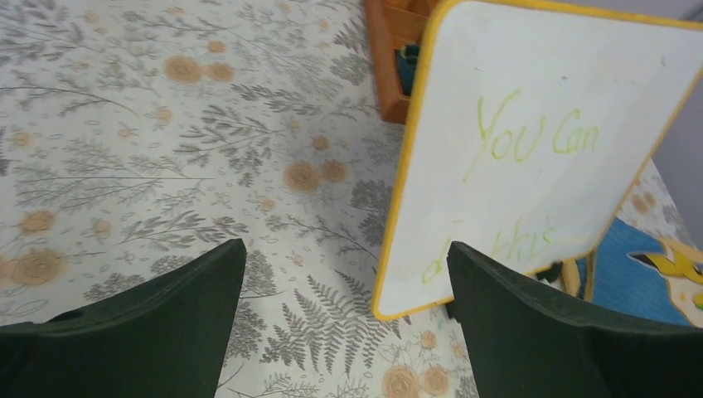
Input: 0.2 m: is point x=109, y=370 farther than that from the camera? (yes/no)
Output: No.
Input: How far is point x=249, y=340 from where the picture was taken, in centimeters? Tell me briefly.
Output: The estimated depth of point x=249, y=340 from the camera is 30.9 cm.
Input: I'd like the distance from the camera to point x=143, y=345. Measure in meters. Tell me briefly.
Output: The distance from the camera to point x=143, y=345 is 0.076 m.
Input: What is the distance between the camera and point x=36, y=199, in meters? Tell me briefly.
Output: The estimated depth of point x=36, y=199 from the camera is 0.294 m.
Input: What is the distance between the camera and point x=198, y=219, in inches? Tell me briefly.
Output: The distance between the lens and point x=198, y=219 is 13.2 in.
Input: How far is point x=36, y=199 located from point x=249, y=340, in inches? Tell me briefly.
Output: The distance separating point x=36, y=199 and point x=249, y=340 is roughly 8.4 in.
